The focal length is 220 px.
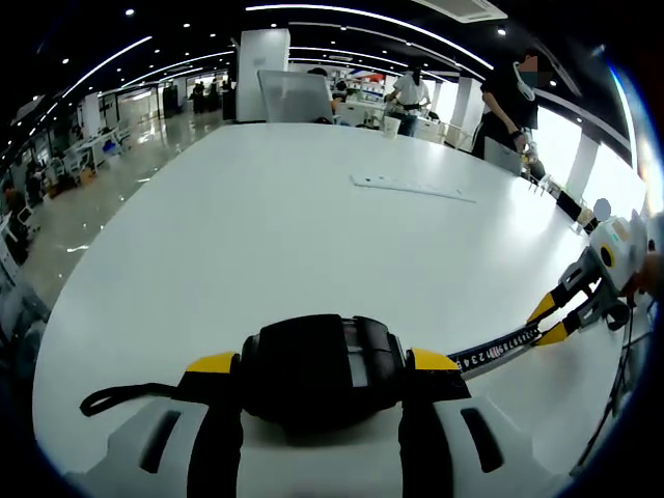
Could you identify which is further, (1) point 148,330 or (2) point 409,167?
(2) point 409,167

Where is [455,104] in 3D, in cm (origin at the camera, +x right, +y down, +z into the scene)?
(349.6, -400.9, 413.2)

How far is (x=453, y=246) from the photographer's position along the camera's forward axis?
286 mm

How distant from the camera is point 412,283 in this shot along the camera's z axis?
226 millimetres

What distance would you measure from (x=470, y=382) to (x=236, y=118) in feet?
18.19

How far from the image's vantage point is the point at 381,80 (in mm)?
4315

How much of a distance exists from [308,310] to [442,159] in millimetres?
785

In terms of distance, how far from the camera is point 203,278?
0.20 meters

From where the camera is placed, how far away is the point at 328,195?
1.149 ft

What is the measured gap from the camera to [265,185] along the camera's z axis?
0.36m

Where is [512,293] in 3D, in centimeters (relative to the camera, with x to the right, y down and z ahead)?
(26.6, 5.9, 22.6)

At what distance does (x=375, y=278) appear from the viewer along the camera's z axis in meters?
0.23

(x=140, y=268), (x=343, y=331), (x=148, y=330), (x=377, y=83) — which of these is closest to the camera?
(x=343, y=331)

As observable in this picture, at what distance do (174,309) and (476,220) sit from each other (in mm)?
506

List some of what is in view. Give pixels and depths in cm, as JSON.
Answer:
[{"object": "clamped case", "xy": [323, 367], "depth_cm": 7.4}]

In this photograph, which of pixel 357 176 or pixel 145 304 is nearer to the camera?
pixel 145 304

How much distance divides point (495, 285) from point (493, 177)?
756 mm

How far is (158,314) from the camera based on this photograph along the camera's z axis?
0.530ft
